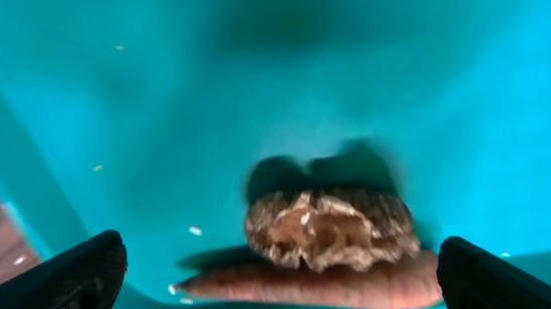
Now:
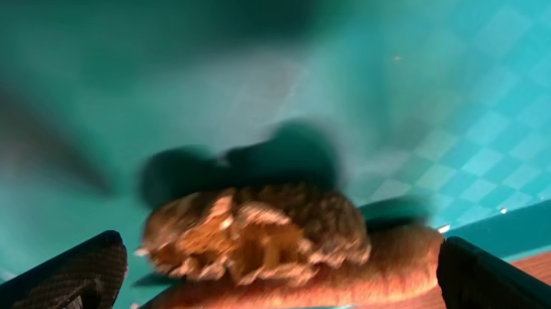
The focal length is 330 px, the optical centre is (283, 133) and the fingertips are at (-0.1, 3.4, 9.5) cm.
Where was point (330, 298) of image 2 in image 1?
[341, 297]
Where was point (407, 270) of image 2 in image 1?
[409, 278]
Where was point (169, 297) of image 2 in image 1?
[206, 275]
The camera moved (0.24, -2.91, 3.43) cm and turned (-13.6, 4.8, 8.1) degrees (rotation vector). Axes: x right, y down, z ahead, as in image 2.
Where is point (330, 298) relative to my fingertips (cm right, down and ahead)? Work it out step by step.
In image 1: (341, 297)
Lens distortion: small
With the camera's turn undone = (341, 297) rotated by (13.6, -4.8, -8.1) degrees = (325, 200)
Disparity in y = 200 - 298 = -98 px
Pixels from centre = 200 - 133 = 67 px
Depth = (focal length * move down - pixels from centre * move ahead) / disparity = (330 * (-2.91) - 67 * 3.43) / (-98) = (-960.3 - 229.81) / (-98) = -1190.11 / (-98) = 12.1 cm
Right of the camera = (x - centre x) * depth / focal length = (330 - 283) * 12.1 / 330 = 1.7 cm
Down from the camera = (y - centre y) * depth / focal length = (298 - 133) * 12.1 / 330 = 6.0 cm
Offset = (right, down, depth) - fingertips = (1.7, 6.0, 12.1) - (-0.1, 3.4, 9.5) = (1.8, 2.6, 2.6) cm
Would closing now pinch that exact spot? no
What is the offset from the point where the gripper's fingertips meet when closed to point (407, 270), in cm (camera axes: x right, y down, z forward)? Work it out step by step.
In image 1: (409, 278)
Lens distortion: small
With the camera's turn undone = (409, 278) rotated by (13.6, -4.8, -8.1) degrees = (383, 174)
Disparity in y = 174 - 270 = -96 px
Pixels from centre = 174 - 133 = 41 px
Depth = (focal length * move down - pixels from centre * move ahead) / disparity = (330 * (-2.91) - 41 * 3.43) / (-96) = (-960.3 - 140.63) / (-96) = -1100.93 / (-96) = 11.5 cm
Right of the camera = (x - centre x) * depth / focal length = (407 - 283) * 11.5 / 330 = 4.3 cm
Down from the camera = (y - centre y) * depth / focal length = (270 - 133) * 11.5 / 330 = 4.8 cm
Offset = (right, down, depth) - fingertips = (4.3, 4.8, 11.5) - (-0.1, 3.4, 9.5) = (4.4, 1.4, 2.0) cm
Would closing now pinch that exact spot? no
